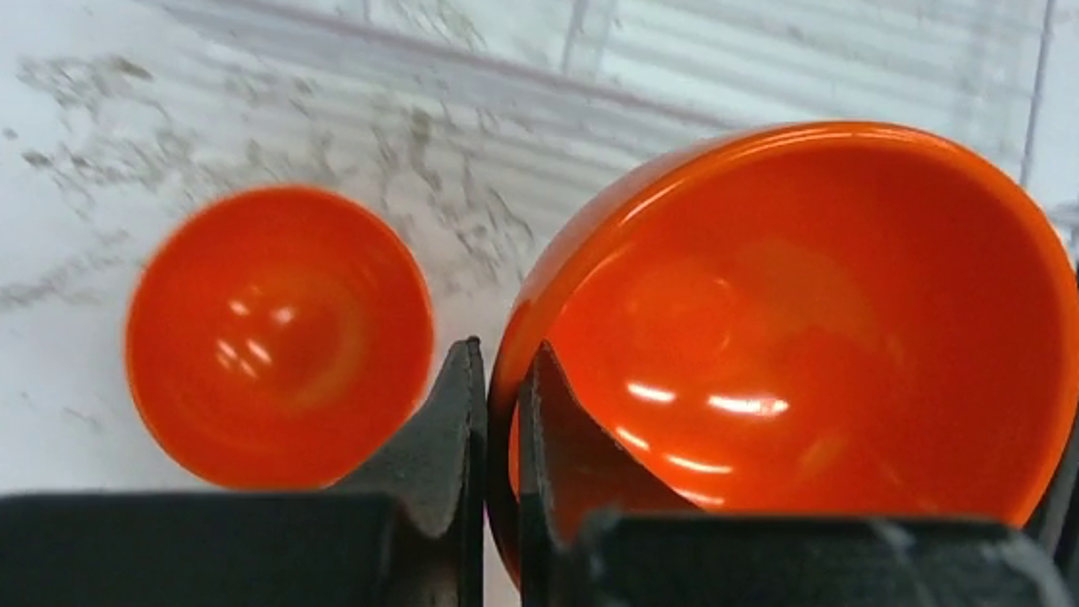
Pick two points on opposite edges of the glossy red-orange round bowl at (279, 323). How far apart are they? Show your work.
Physical size ≈ 11.2 cm
Edge pixels: (126, 337), (432, 337)
Apparent size = 432 - 126 = 306 px
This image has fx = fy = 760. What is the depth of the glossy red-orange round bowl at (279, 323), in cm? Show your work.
Depth = focal length × physical size / apparent size = 760 × 11.2 / 306 = 27.8 cm
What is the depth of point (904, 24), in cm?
35.5
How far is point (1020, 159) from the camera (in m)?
0.348
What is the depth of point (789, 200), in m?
0.150
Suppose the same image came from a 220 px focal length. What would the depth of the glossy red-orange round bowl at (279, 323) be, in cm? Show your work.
Depth = focal length × physical size / apparent size = 220 × 11.2 / 306 = 8.1 cm
